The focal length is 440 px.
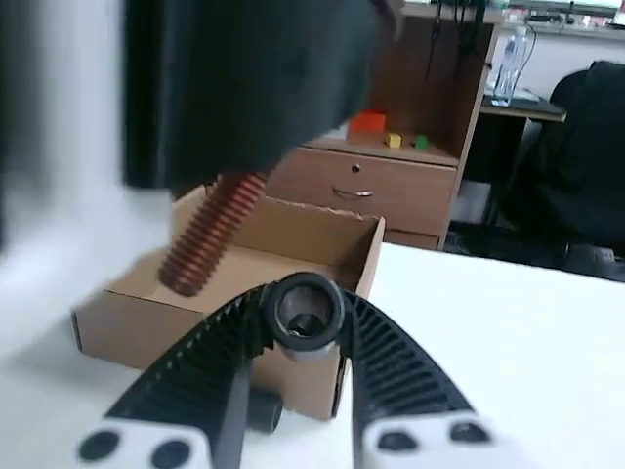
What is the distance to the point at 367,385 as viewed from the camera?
9.3 cm

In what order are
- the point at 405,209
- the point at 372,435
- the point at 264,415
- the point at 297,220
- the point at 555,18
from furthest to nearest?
the point at 555,18 > the point at 405,209 > the point at 297,220 > the point at 264,415 > the point at 372,435

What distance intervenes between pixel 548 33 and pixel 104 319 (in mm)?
2290

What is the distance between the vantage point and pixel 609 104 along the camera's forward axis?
1.624 metres

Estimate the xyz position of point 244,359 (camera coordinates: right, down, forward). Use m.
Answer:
(-0.019, 0.030, 0.107)

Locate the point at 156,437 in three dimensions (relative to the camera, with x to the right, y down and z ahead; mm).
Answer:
(-28, 35, 76)

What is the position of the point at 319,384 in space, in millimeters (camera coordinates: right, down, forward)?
(-1, 87, 257)

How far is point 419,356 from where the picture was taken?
102 mm

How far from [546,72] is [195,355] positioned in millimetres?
2358

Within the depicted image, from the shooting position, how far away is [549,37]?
2.002 metres

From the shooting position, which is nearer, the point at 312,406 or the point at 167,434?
the point at 167,434

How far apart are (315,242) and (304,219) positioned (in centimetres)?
2.7

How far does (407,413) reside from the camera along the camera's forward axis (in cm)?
8.4

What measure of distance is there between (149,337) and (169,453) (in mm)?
219

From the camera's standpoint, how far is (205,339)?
0.108m

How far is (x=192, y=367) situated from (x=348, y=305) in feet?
0.149

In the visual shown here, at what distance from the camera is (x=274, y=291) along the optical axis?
122 mm

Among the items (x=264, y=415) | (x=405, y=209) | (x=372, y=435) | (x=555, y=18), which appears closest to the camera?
(x=372, y=435)

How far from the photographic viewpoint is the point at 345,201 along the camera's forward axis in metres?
1.299

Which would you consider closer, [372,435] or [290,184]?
[372,435]

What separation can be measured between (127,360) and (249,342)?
210mm

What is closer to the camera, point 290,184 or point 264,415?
point 264,415

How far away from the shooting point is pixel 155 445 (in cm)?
7.5
